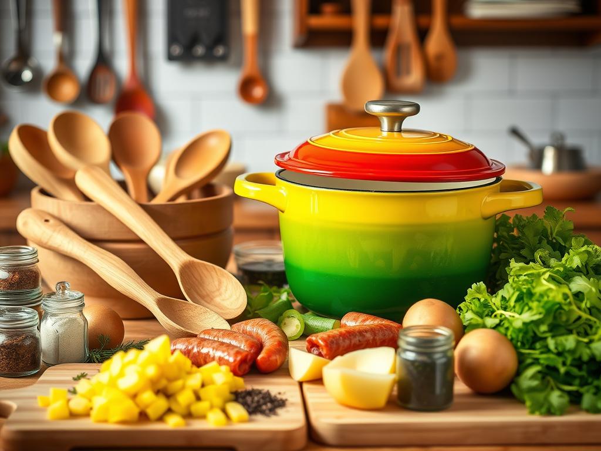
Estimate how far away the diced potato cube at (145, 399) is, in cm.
83.4
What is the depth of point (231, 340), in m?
1.031
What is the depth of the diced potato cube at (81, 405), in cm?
85.1
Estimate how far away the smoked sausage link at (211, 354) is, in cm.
99.6
